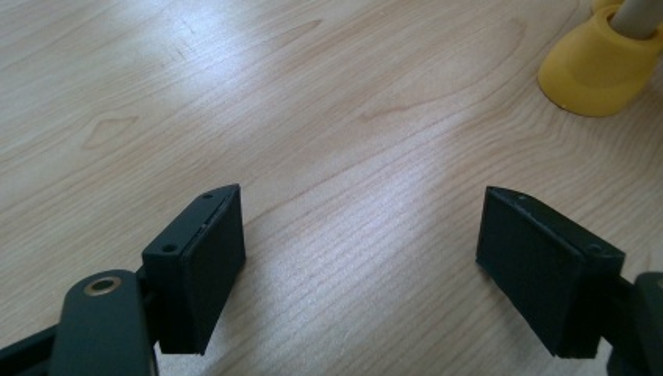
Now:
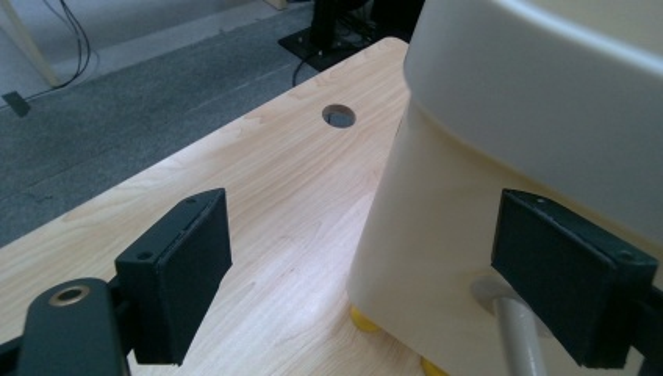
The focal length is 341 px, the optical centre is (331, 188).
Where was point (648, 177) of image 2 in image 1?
moved
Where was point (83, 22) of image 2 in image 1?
out of view
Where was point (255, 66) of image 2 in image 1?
out of view
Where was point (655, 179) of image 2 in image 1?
moved
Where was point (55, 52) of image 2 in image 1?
out of view
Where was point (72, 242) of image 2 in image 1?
out of view
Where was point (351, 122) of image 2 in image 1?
out of view
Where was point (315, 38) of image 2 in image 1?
out of view
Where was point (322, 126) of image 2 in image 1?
out of view
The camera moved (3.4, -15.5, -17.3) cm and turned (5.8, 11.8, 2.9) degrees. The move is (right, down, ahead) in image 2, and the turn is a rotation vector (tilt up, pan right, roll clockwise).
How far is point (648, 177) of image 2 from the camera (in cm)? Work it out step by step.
Match in image 1: it moved, so can't triangulate
Estimated depth: about 8.8 cm
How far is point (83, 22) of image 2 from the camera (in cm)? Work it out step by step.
Match in image 1: out of view, so can't triangulate
Estimated depth: about 158.8 cm
